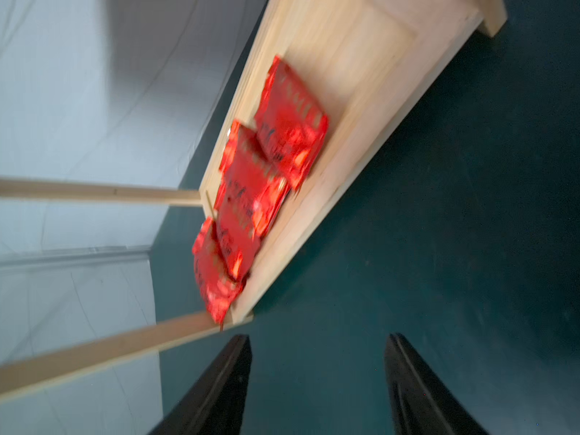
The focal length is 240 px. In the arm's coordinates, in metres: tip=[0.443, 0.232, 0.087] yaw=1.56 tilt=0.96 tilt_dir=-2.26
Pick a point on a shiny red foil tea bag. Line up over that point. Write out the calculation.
Shiny red foil tea bag: pixel (290, 116)
Going straight down, the gripper lands at: (406, 311)
Error right in the picture ≈ -0.050 m
Error up in the picture ≈ 0.114 m
Picture right, in the arm's axes = (cos(yaw), sin(yaw)) = (cos(1.56), sin(1.56)) = (0.011, 1.000)
Picture up, in the arm's axes = (-sin(yaw), cos(yaw)) = (-1.000, 0.011)
Move = error right × picture right + error up × picture up = -0.050 × (0.011, 1.000) + 0.114 × (-1.000, 0.011) = (-0.115, -0.049) m
Goal = tip + move = (0.443, 0.232) + (-0.115, -0.049) = (0.328, 0.183) m
Distance to move = √((-0.115)² + (-0.049)²) = 0.125 m
Already lined up (within 0.02 m)? 0.125 ≥ 0.02, so no
